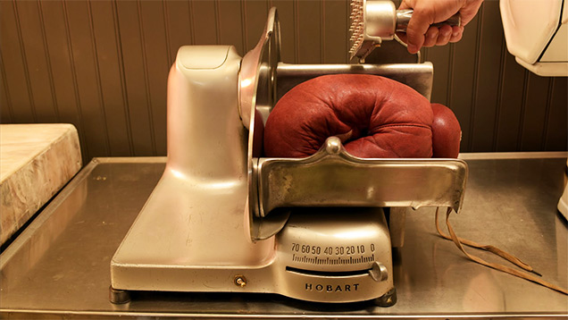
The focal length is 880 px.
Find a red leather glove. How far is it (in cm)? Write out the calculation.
Location: (352, 119)
Opposite edges: (268, 119), (455, 121)
Size in pixels = sqrt((455 - 268)^2 + (121 - 119)^2) = 187 px
True size: about 27.0 cm
Distance = focal length * true size / size in pixels = 880 * 27.0 / 187 = 127.1 cm
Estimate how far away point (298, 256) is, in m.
1.293
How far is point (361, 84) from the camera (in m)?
1.287
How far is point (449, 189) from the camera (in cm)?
126.1
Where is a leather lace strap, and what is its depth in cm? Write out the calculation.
Location: (496, 252)
Opposite edges: (436, 224), (567, 294)
Size in pixels = sqrt((567 - 436)^2 + (294 - 224)^2) = 149 px
True size: about 24.2 cm
Distance = focal length * true size / size in pixels = 880 * 24.2 / 149 = 142.9 cm
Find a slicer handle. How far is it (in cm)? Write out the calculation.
Location: (409, 13)
Opposite edges: (396, 19), (461, 21)
Size in pixels = sqrt((461 - 396)^2 + (21 - 19)^2) = 65 px
True size: about 9.7 cm
Distance = focal length * true size / size in pixels = 880 * 9.7 / 65 = 131.3 cm
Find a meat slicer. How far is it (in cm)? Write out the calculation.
Location: (271, 196)
Opposite edges: (155, 188), (461, 193)
Size in pixels = sqrt((461 - 155)^2 + (193 - 188)^2) = 306 px
True size: about 46.0 cm
Distance = focal length * true size / size in pixels = 880 * 46.0 / 306 = 132.3 cm
